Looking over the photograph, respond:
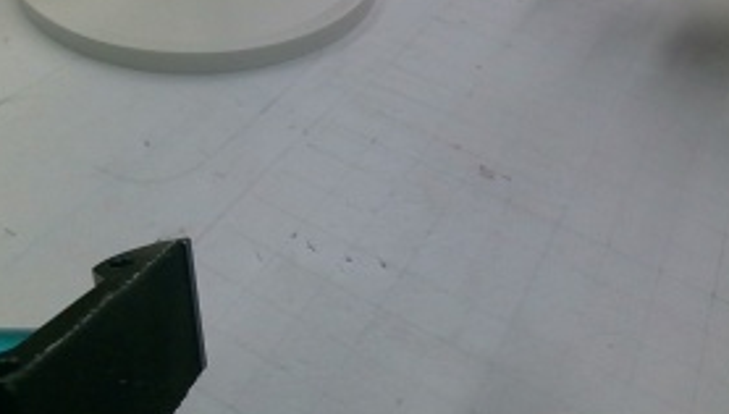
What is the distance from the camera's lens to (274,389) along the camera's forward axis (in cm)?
19.3

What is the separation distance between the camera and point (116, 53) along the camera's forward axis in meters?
0.30

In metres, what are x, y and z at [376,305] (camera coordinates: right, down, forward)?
(0.005, 0.038, 0.218)

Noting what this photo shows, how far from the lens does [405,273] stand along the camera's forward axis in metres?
0.23

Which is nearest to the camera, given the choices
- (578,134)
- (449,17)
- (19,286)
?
(19,286)

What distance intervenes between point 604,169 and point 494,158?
57 millimetres

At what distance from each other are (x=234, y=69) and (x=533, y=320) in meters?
0.20

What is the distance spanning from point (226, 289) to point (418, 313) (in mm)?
73

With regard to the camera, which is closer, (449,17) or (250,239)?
(250,239)

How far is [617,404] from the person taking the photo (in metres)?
0.19

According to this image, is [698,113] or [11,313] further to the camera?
[698,113]

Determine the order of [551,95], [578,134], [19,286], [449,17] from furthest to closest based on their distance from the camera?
[449,17], [551,95], [578,134], [19,286]

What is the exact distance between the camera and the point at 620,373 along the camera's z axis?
7.96 inches

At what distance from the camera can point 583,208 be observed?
0.26m

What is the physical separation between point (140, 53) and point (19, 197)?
0.10 metres

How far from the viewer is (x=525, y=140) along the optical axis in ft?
0.94

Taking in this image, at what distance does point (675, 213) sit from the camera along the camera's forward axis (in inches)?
10.21

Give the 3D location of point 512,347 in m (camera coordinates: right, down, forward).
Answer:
(0.056, 0.053, 0.208)

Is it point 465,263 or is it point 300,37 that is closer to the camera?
point 465,263

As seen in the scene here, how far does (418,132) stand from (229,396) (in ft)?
0.51

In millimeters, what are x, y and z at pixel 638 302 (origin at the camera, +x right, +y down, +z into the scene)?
(113, 39, 224)

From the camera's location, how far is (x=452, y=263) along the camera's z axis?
0.764ft

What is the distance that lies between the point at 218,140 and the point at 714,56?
31.3 cm
